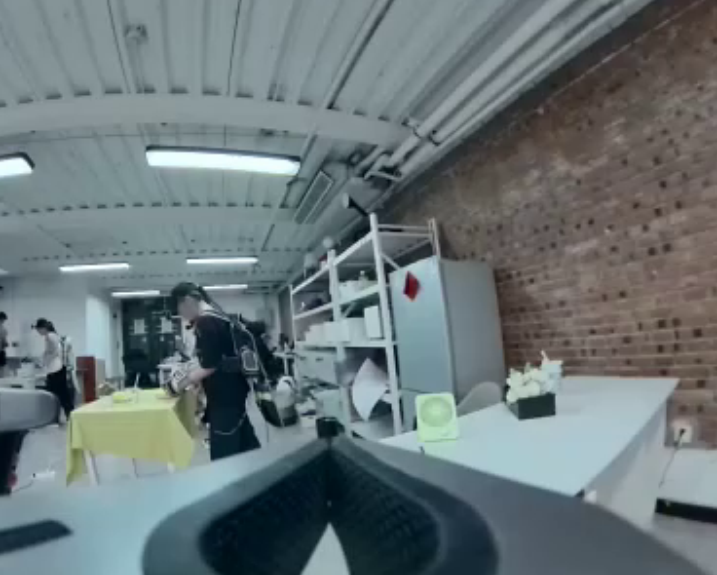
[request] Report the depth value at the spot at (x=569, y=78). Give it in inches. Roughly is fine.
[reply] Estimated at 55 in.
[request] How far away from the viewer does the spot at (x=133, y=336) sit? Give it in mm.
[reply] 4478 mm, roughly.
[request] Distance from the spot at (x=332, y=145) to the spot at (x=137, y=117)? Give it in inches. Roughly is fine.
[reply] Roughly 68 in.
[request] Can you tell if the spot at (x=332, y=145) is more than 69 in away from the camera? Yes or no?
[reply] yes
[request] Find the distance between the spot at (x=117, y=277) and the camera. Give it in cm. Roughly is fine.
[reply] The depth is 436 cm.
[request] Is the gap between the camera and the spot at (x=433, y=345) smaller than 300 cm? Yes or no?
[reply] yes
